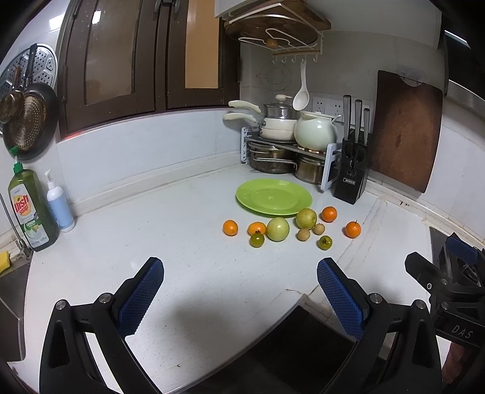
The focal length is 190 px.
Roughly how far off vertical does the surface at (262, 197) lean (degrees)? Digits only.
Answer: 88
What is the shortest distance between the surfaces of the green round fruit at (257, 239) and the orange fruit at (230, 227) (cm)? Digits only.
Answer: 4
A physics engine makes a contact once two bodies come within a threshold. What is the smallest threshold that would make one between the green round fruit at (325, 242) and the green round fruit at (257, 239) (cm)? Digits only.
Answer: 11
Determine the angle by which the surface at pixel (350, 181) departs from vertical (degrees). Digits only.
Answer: 10
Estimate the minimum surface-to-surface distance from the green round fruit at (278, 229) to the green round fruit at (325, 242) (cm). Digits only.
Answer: 7
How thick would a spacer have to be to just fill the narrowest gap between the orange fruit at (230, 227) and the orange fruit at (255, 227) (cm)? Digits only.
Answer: 2
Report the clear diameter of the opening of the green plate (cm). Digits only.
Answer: 19
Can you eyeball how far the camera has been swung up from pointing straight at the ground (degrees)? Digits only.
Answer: 62
